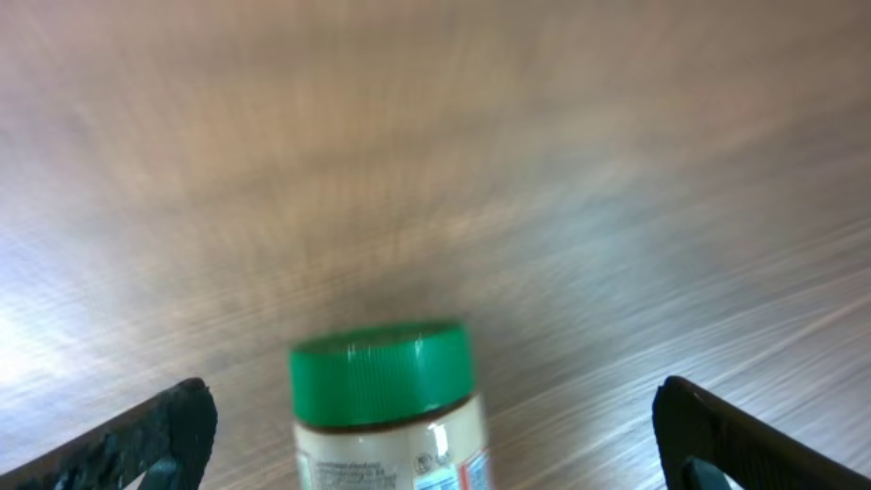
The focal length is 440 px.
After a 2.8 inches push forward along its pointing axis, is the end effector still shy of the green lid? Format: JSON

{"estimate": false}

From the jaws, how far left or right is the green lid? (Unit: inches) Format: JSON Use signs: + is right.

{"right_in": -0.7}

